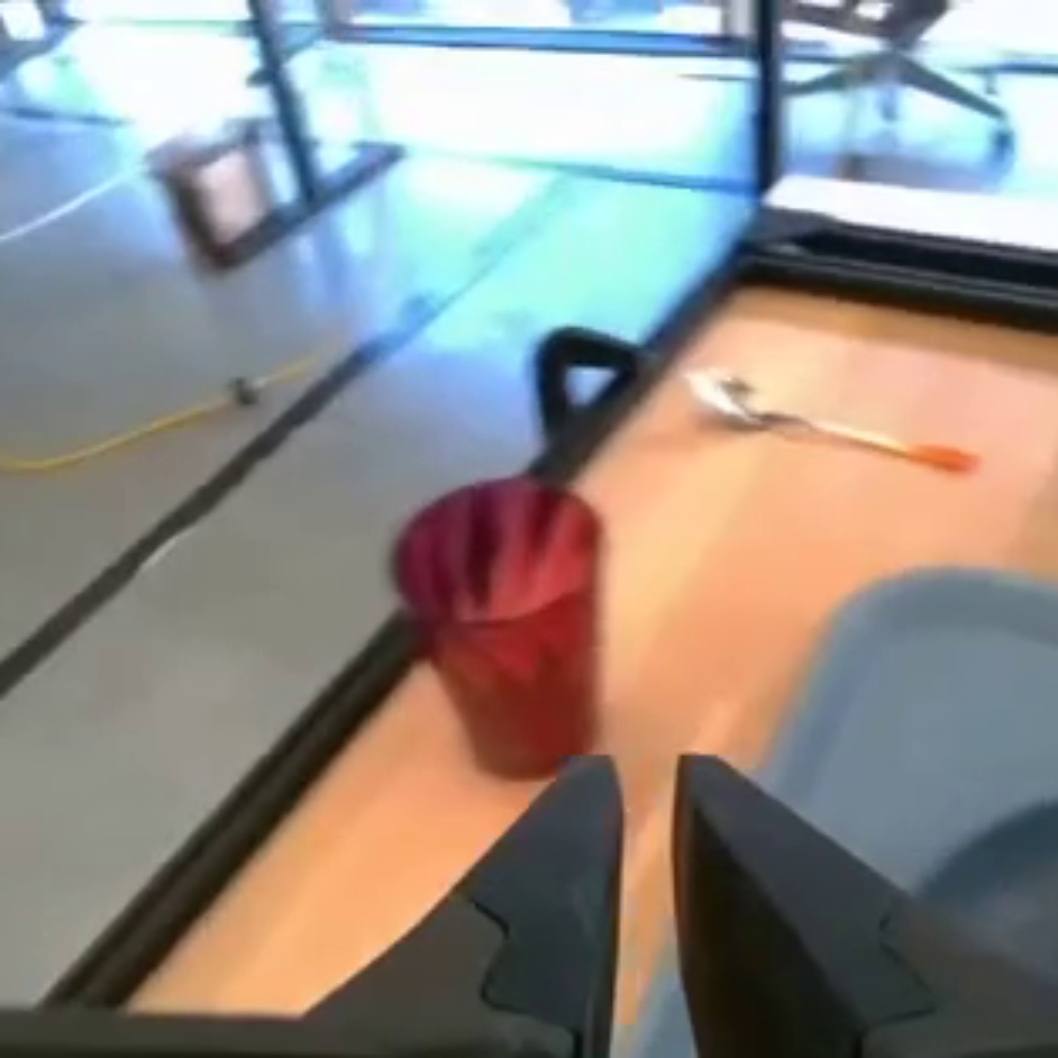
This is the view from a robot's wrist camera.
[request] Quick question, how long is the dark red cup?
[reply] Maybe 0.132 metres.
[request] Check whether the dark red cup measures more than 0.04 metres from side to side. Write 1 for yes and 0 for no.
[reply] 1
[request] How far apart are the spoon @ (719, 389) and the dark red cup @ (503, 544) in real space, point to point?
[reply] Around 0.269 metres, point to point.
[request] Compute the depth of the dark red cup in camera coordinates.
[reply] Close to 0.487 metres.
